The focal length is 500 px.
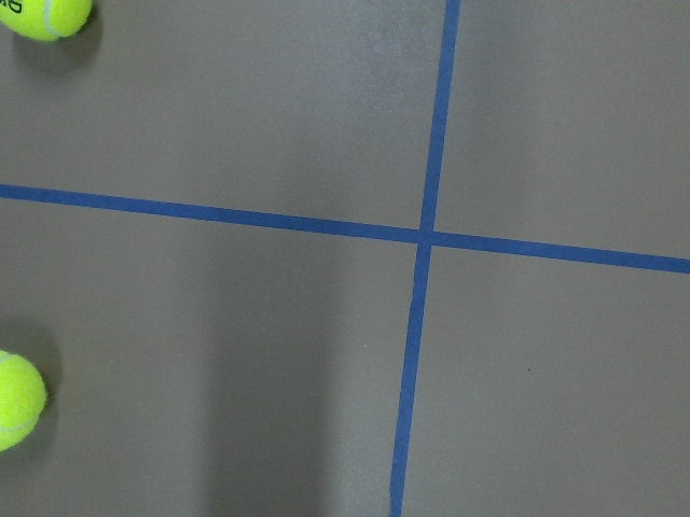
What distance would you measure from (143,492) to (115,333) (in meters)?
0.12

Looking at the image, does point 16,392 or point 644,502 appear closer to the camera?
point 16,392

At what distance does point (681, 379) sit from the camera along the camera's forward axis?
1.138ft

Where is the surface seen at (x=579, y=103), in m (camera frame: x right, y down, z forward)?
(0.167, -0.109, 0.353)

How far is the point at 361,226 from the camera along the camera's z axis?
0.36 meters

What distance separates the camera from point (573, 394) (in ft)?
1.15

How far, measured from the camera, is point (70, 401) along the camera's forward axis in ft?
1.21

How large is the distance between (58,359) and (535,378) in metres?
0.35

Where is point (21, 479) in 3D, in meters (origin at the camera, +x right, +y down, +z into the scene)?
(-0.241, 0.166, 0.368)

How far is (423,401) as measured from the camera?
0.36 m

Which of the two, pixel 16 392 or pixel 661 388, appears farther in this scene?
pixel 661 388

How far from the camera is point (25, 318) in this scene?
37.0cm

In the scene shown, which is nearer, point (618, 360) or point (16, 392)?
point (16, 392)

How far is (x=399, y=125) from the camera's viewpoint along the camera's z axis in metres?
0.36

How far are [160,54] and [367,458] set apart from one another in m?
0.33

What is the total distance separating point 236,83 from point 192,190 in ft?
0.28

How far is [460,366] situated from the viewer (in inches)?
13.97

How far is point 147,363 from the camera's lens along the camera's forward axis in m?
0.36

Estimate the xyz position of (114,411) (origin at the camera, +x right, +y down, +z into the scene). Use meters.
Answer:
(-0.170, 0.115, 0.366)

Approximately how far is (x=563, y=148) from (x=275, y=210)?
21.1cm

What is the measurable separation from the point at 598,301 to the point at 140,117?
1.173 feet
